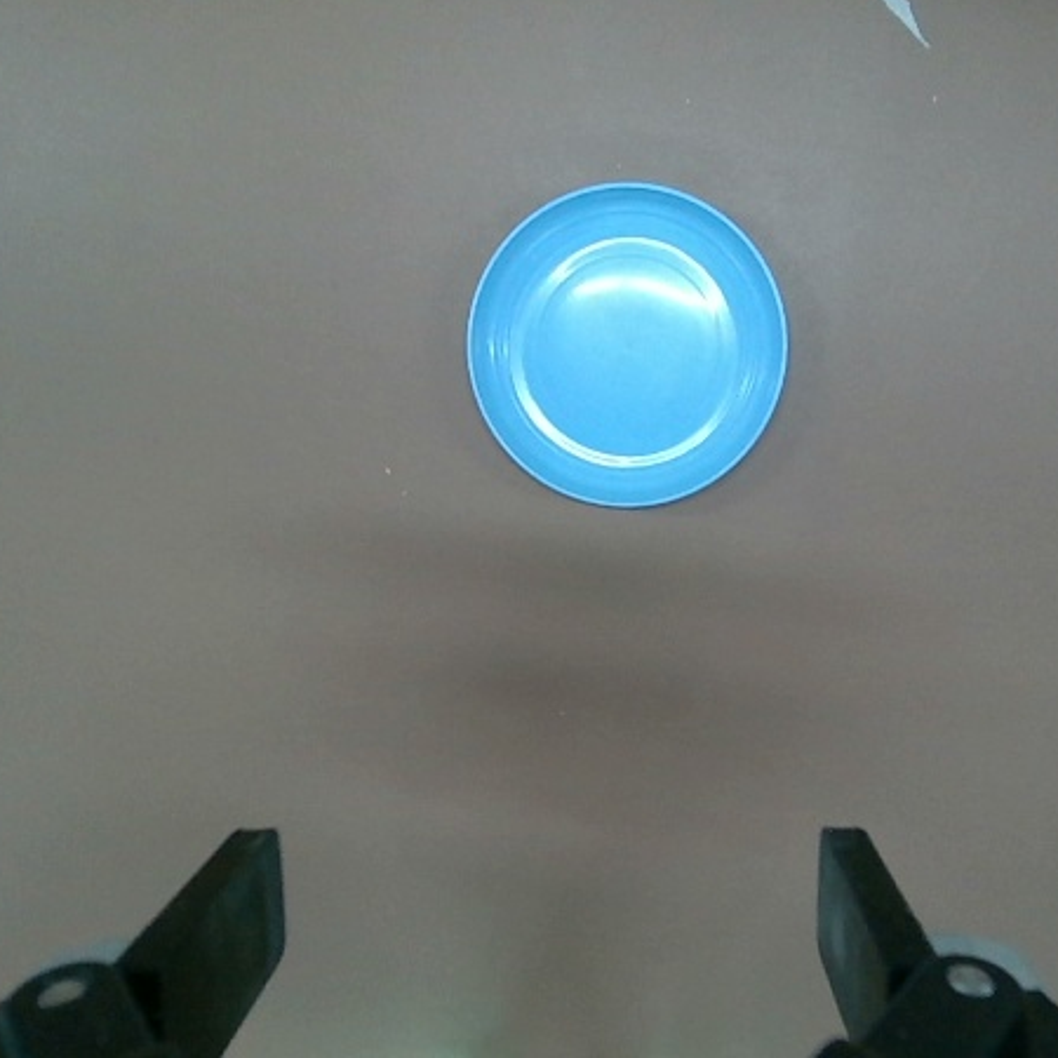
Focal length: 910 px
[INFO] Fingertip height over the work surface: 43.9 cm
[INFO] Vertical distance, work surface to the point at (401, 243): 0.0 cm
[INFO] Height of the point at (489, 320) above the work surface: 1.9 cm
